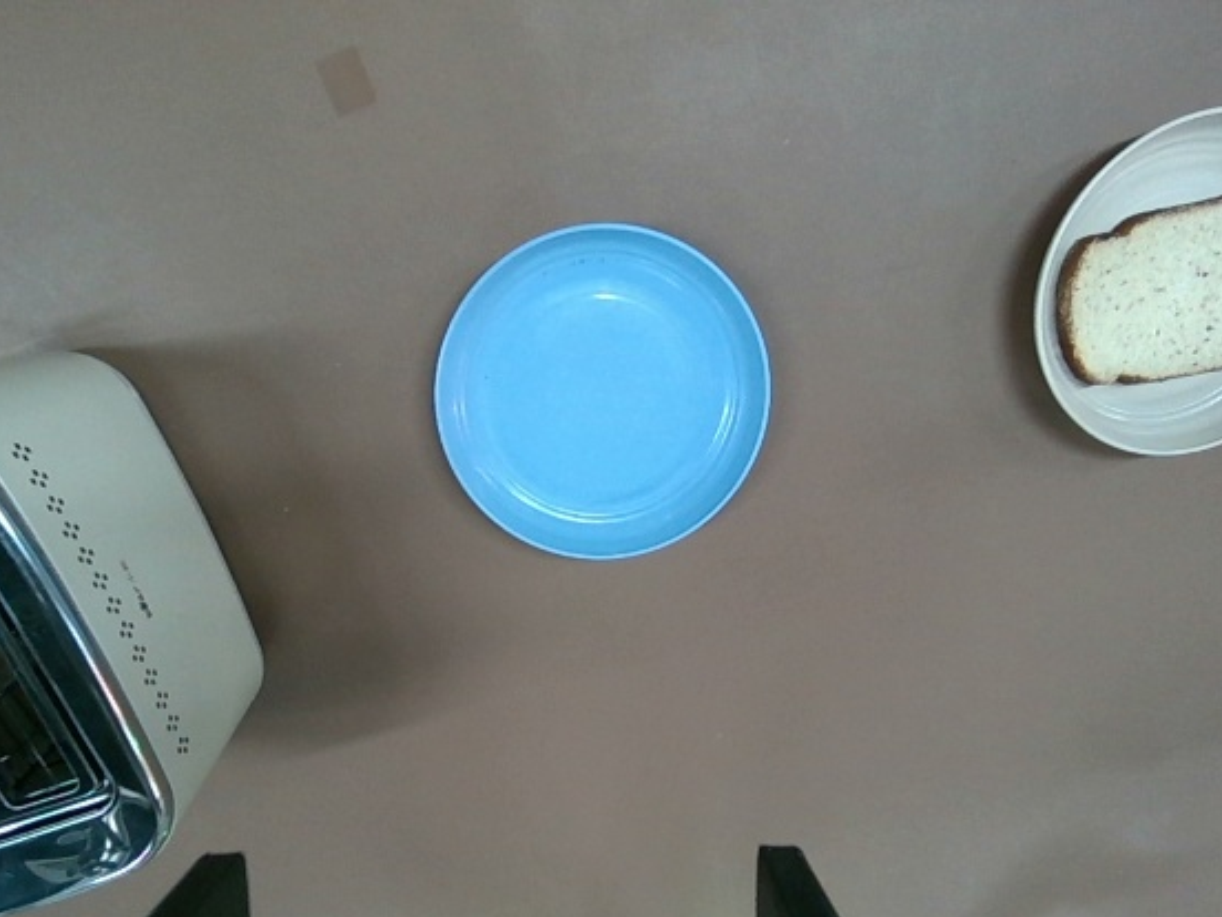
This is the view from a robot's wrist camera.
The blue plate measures 0.198 meters across.
